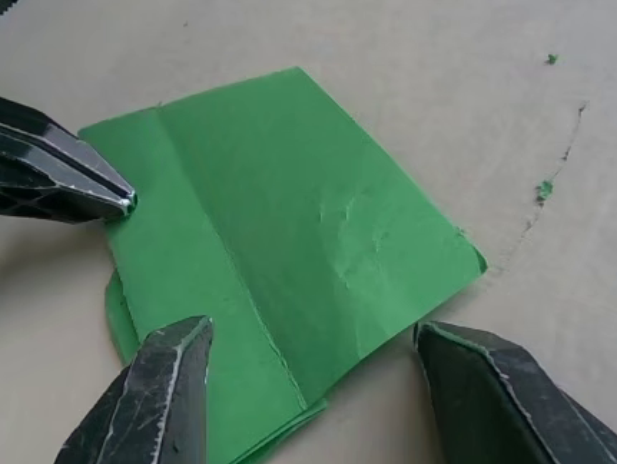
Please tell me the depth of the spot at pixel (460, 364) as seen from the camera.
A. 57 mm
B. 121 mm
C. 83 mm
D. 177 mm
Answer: C
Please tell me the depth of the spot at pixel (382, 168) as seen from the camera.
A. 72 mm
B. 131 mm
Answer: B
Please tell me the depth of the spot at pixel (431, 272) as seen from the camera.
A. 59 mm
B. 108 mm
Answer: B
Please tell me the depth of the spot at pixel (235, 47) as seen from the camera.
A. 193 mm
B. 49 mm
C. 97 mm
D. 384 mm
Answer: A
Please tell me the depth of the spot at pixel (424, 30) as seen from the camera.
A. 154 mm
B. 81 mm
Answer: A
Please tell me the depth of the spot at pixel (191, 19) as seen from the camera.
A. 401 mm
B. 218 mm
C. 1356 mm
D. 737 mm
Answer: B
